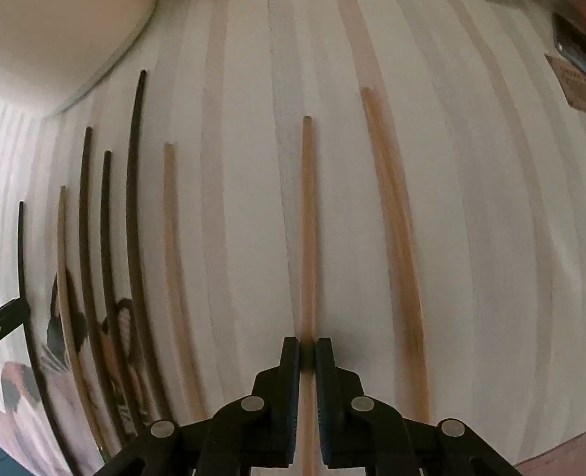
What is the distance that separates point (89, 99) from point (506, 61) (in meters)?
0.312

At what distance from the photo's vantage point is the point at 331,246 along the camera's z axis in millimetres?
140

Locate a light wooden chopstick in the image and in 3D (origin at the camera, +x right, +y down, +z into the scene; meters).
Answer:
(307, 235), at (0.007, -0.001, 0.141)

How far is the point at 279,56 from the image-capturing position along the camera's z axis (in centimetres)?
15.2

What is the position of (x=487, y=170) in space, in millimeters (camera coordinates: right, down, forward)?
(106, -40, 131)

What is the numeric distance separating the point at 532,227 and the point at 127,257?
24.0cm

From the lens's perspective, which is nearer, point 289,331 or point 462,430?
point 462,430

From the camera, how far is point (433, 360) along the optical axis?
0.127 meters

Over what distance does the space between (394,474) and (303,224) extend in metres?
0.114

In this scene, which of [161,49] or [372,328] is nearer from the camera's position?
[372,328]

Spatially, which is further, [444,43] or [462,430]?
[444,43]

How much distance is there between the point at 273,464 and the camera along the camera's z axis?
0.185ft

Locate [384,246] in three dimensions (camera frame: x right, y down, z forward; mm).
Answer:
(44, 3, 137)

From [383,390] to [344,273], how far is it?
0.065 metres

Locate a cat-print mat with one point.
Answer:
(55, 333)

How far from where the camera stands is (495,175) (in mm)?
130

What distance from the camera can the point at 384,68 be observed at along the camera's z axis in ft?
0.470

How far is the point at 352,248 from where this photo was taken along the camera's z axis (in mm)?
139

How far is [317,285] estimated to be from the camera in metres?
0.139
